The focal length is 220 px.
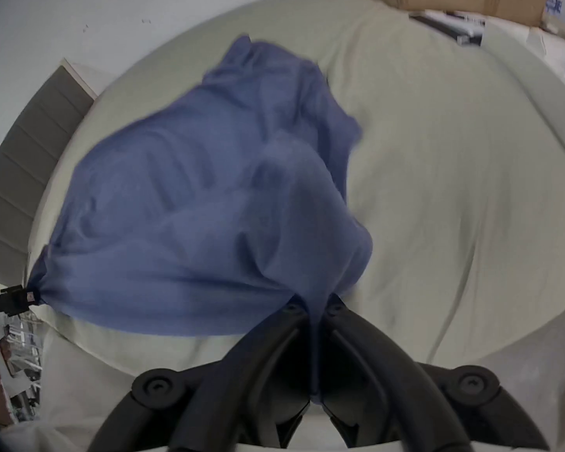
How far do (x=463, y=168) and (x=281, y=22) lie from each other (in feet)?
1.665

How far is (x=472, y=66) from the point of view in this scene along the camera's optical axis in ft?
0.557

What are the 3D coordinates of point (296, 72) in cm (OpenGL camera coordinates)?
(1.2, 18.7, -22.9)

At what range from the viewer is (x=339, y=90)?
0.216 metres

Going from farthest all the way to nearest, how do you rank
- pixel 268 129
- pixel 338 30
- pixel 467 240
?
pixel 338 30 > pixel 268 129 > pixel 467 240

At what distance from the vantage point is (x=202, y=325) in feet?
0.546

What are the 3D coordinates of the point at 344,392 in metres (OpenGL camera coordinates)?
(0.021, -0.066, -0.069)

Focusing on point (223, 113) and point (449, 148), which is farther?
point (223, 113)

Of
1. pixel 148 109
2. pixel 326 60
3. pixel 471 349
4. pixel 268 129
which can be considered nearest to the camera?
pixel 471 349

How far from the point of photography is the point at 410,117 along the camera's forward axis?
175 mm

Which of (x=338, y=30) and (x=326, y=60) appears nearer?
(x=326, y=60)

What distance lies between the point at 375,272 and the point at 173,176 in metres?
0.229

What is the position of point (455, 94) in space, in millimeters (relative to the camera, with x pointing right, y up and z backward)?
(193, 147, -166)

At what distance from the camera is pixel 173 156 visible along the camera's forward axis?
24.5 centimetres

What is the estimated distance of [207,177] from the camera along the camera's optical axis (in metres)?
0.217

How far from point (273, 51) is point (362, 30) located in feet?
0.527

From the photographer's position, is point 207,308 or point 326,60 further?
point 326,60

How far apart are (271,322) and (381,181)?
137 mm

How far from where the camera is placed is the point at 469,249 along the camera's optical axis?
12.2 cm

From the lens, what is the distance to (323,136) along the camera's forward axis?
0.620 ft

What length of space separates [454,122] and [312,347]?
0.751 ft

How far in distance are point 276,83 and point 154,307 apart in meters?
0.272

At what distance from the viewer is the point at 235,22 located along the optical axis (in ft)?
1.587
